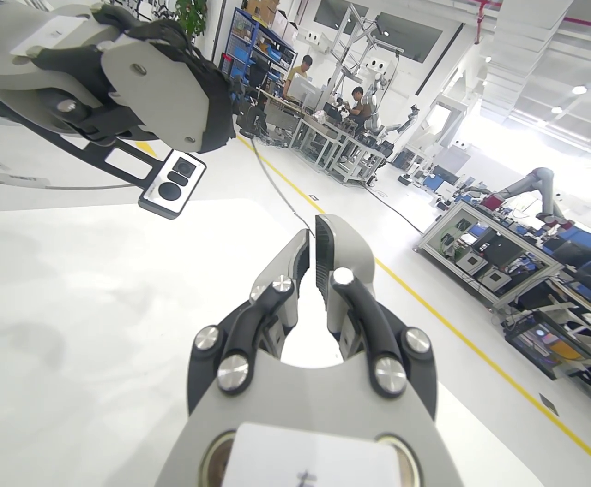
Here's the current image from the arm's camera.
(1) What's the depth to the strap seen at (272, 177) (cm)? A rough figure will do. Spell it out.
Solution: two hundred sixty-seven centimetres
(2) Tell me the distance from the camera to point (272, 78). (Unit: cm) A rough figure will do. Spell it out.
Solution: three hundred seventy-eight centimetres
(3) Estimate depth: point (544, 147). (Unit: cm) A rough figure will do. Spell it out.
Solution: four hundred seventy-one centimetres
(4) how far away is point (535, 221) from the camera in this shot
(Unit: cm) A rough figure will do. Spell it out.
Solution: two hundred ninety-four centimetres
(5) Depth estimate for point (431, 36), please. (Unit: cm) A rough figure will do. Spell it out.
Solution: four hundred sixty-three centimetres
(6) Can you tell how far point (510, 262) is from the camera (cm)? A rough figure will do. Spell it out.
Solution: two hundred fifty-five centimetres
(7) How far is point (195, 299) from me, looking through this camera (cm)? A rough figure will do. Spell it out.
Solution: thirty-seven centimetres
